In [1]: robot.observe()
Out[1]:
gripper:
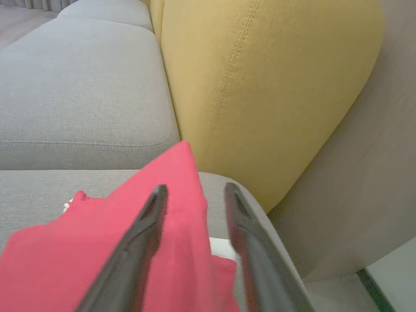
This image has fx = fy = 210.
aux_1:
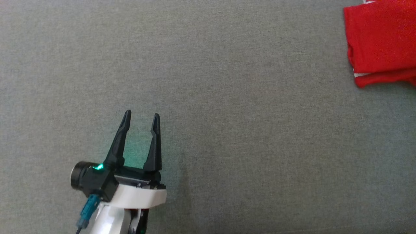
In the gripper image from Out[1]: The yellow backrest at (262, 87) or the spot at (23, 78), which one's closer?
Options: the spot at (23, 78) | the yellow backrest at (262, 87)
the yellow backrest at (262, 87)
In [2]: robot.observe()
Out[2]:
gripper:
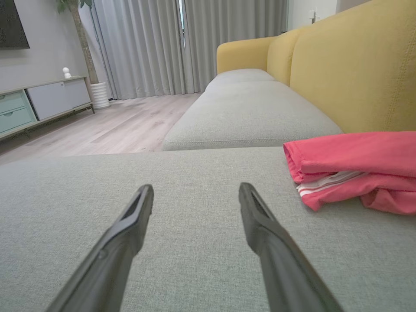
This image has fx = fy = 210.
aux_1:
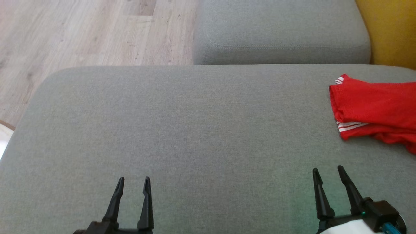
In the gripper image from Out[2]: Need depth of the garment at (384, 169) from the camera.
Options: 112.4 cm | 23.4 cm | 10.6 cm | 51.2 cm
23.4 cm
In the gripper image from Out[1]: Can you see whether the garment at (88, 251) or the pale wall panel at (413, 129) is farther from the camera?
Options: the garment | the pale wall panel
the pale wall panel
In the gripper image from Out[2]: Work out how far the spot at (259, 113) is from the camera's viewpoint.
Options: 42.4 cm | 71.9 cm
71.9 cm
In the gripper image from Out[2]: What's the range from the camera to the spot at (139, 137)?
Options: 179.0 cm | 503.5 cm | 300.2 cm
179.0 cm
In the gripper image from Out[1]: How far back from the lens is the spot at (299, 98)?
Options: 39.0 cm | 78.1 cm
39.0 cm
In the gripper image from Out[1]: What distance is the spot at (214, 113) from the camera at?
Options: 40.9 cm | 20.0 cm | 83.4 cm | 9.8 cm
40.9 cm
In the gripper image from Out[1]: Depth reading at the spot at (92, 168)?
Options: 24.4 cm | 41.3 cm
41.3 cm
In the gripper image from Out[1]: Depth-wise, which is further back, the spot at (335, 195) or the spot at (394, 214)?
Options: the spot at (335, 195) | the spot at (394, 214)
the spot at (335, 195)
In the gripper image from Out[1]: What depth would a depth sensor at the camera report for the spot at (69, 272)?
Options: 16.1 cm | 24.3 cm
16.1 cm
